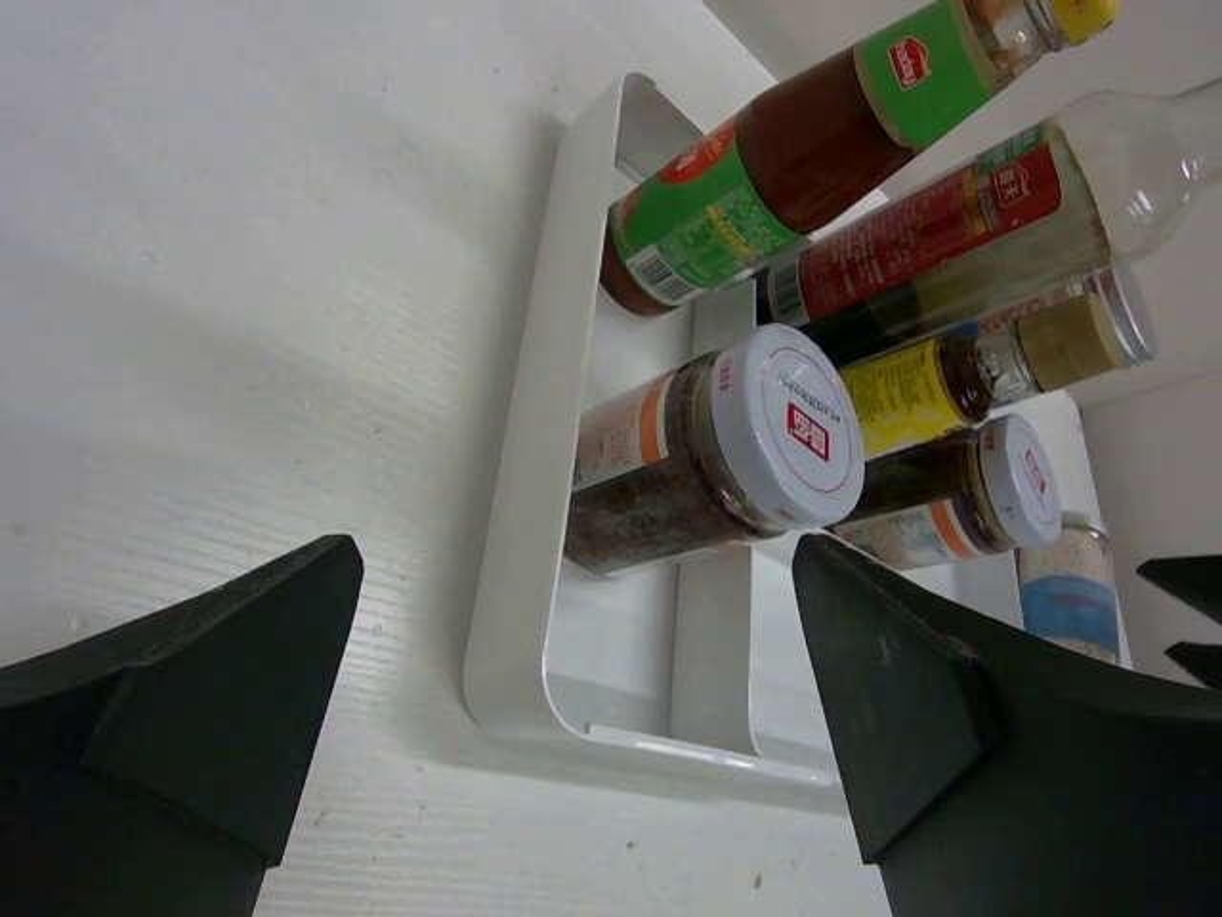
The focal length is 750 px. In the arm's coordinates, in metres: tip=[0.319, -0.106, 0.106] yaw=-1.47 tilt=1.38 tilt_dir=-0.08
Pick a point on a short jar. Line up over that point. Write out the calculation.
Short jar: pixel (736, 447)
Spot straight below the gripper: (361, 627)
Error right in the image ≈ 0.058 m
Error up in the image ≈ 0.042 m
Image right, in the arm's axes = (cos(yaw), sin(yaw)) = (cos(-1.47), sin(-1.47)) = (0.101, -0.995)
Image up, in the arm's axes = (-sin(yaw), cos(yaw)) = (0.995, 0.101)
Move = error right * image right + error up * image up = 0.058 * (0.101, -0.995) + 0.042 * (0.995, 0.101) = (0.048, -0.053) m
New position = tip + move = (0.319, -0.106) + (0.048, -0.053) = (0.367, -0.159) m
Distance to move = sqrt(0.048^2 + (-0.053)^2) = 0.072 m
Lined up to begin with (within 0.02 m)? 0.072 >= 0.02, so no
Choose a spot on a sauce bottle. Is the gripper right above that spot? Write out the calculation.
Sauce bottle: pixel (808, 148)
Spot straight below the gripper: (361, 627)
Error right in the image ≈ 0.084 m
Error up in the image ≈ 0.154 m
Image right, in the arm's axes = (cos(yaw), sin(yaw)) = (cos(-1.47), sin(-1.47)) = (0.101, -0.995)
Image up, in the arm's axes = (-sin(yaw), cos(yaw)) = (0.995, 0.101)
Move = error right * image right + error up * image up = 0.084 * (0.101, -0.995) + 0.154 * (0.995, 0.101) = (0.162, -0.068) m
New position = tip + move = (0.319, -0.106) + (0.162, -0.068) = (0.481, -0.174) m
Distance to move = sqrt(0.162^2 + (-0.068)^2) = 0.176 m
Lined up (within 0.02 m)? 0.176 >= 0.02, so no
